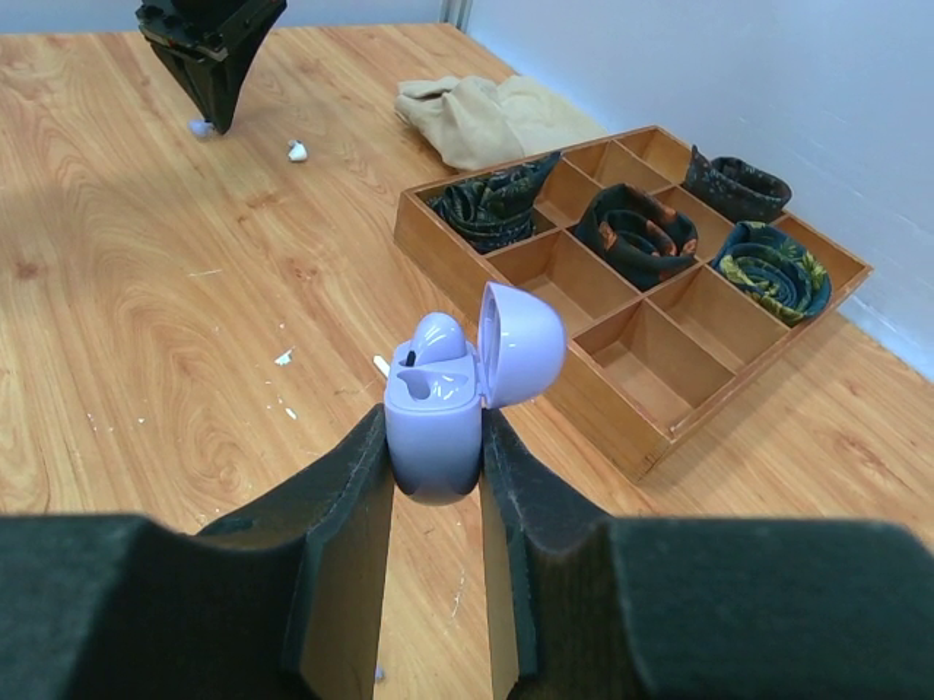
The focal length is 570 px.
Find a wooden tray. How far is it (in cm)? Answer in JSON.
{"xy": [660, 356], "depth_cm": 40.8}
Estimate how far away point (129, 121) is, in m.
0.488
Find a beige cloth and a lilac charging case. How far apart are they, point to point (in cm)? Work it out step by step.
Beige cloth: pixel (477, 123), depth ≈ 51.4 cm
Lilac charging case: pixel (435, 400), depth ≈ 11.7 cm
Difference in the image plane ≈ 21.4 cm
Depth difference = 51.4 - 11.7 = 39.7 cm
Total distance = √(difference in the image plane² + depth difference²) = √(21.4² + 39.7²) = 45.1 cm
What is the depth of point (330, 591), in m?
0.071
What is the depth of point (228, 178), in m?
0.466
